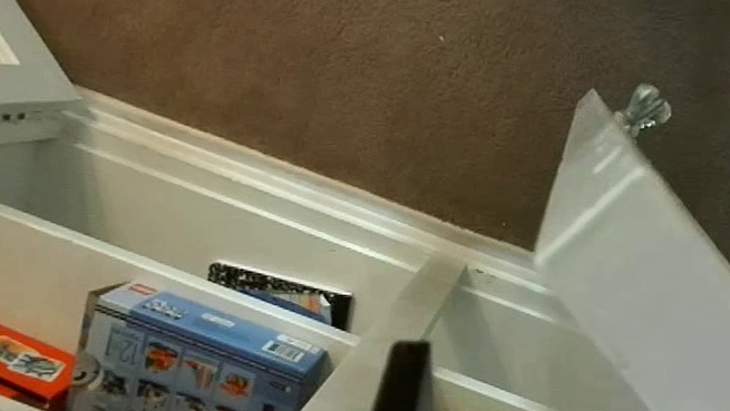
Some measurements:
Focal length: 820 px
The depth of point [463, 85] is 110.3 centimeters.
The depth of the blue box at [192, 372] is 73.2 centimeters.
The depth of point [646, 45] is 103.8 centimeters.
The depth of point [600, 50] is 105.3 centimeters.
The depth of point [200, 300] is 78.3 centimeters.
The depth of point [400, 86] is 112.3 centimeters.
